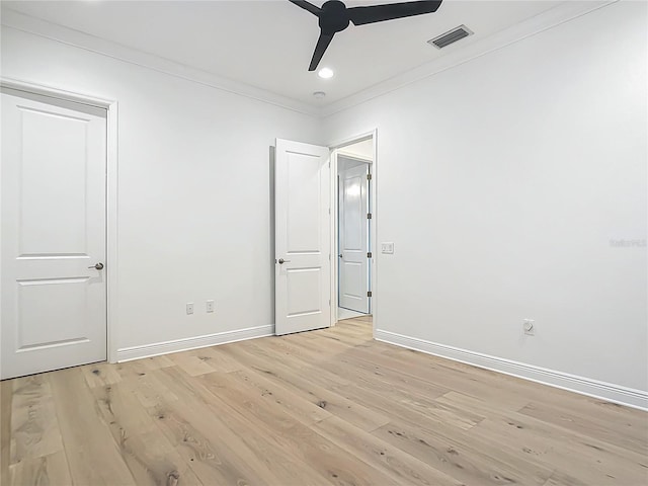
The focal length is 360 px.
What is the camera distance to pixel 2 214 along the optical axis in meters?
2.82

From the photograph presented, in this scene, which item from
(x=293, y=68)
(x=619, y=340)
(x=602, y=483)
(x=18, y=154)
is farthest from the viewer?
(x=293, y=68)

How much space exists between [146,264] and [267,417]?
77.7 inches

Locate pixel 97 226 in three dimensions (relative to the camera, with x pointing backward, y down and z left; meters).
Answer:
(-3.22, -0.15, 2.00)

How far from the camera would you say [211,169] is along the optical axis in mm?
3838

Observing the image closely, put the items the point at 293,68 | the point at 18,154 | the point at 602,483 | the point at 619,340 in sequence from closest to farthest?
the point at 602,483 < the point at 619,340 < the point at 18,154 < the point at 293,68

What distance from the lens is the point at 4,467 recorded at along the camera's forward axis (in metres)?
1.70

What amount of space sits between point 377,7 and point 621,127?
182cm

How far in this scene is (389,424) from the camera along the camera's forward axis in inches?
83.8

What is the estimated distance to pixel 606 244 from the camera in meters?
2.48

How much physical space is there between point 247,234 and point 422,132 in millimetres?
2165

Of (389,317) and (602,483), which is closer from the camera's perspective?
(602,483)

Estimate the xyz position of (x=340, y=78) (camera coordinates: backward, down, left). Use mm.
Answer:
(-3908, -1770, -180)

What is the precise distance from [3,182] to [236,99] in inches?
88.3

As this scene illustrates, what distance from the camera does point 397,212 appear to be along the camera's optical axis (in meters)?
3.88

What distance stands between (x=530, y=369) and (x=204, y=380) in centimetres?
255

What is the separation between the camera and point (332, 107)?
4.66 metres

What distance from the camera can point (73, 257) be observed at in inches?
123

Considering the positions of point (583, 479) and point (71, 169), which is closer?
point (583, 479)

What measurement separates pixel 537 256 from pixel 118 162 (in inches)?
143

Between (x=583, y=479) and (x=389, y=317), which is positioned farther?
(x=389, y=317)

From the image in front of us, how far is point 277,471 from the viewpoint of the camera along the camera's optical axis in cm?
169

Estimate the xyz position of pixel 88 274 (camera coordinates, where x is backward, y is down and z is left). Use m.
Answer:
(-3.18, 0.28, 2.06)
